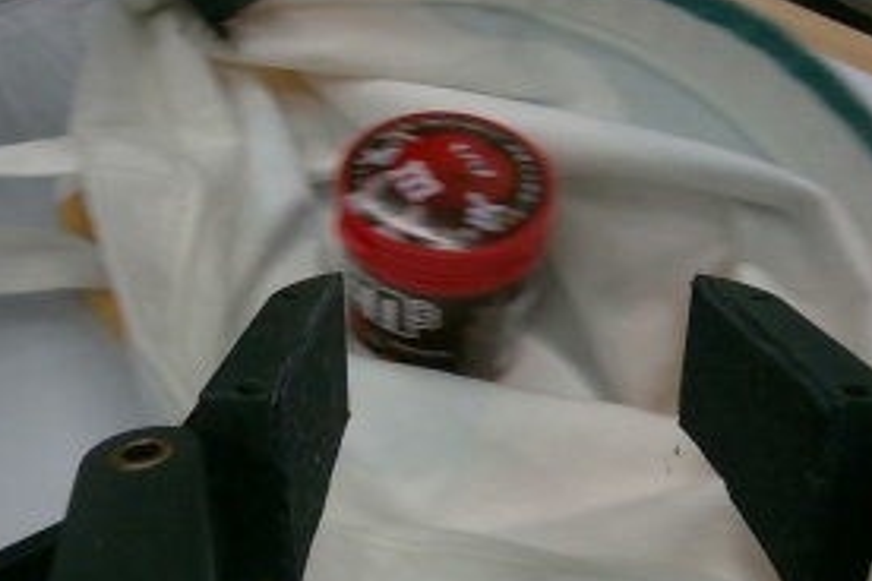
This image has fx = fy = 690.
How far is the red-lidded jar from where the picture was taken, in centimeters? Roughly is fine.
In camera coordinates, the red-lidded jar has a depth of 18 centimetres.
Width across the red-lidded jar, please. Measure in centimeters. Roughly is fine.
To fit around the red-lidded jar, the fingers should spread 6 centimetres.
